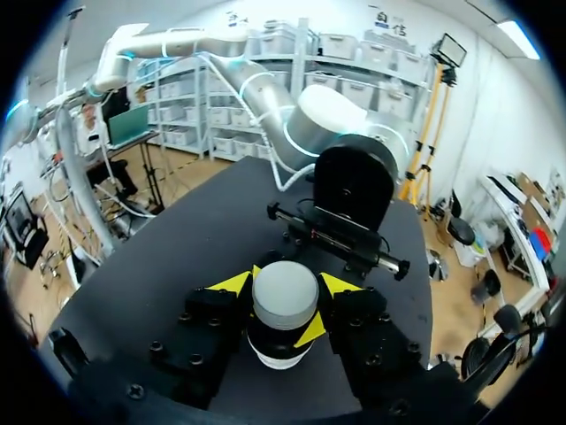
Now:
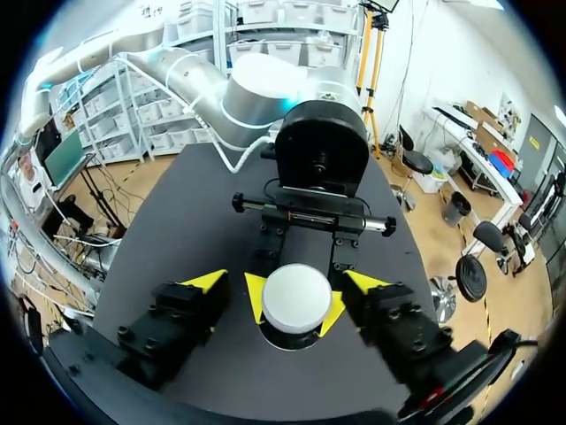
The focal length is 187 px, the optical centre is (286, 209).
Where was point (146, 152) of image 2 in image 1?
[207, 151]
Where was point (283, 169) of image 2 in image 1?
[318, 190]
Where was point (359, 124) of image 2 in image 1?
[390, 162]
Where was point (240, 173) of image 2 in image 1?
[286, 192]
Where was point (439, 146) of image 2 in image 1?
[486, 219]
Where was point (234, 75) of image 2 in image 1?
[300, 101]
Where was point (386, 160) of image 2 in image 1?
[432, 224]
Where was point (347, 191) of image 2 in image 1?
[370, 225]
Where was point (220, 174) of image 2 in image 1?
[268, 189]
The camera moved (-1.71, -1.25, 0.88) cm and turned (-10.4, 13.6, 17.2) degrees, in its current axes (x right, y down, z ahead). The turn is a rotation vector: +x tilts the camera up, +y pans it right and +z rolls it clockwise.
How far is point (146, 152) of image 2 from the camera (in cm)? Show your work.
Match in image 1: (207, 151)
Lens distortion: too large to triangulate
Depth ≈ 192.0 cm
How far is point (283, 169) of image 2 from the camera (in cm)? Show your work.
Match in image 1: (318, 190)
Lens distortion: small
Corrected for the turn = (318, 190) rotated by (10.4, -13.6, -17.2) degrees = (262, 153)
Shift in x = 262 − 283 = -21 px
Pixels from centre = 262 − 286 = -24 px
Depth = (focal length × move right − pixels from centre × move ahead) / shift = (187 × (-1.71) − (-24) × 0.88) / (-21) = (-319.77 − (-21.12)) / (-21) = -298.65 / (-21) = 14.2 cm
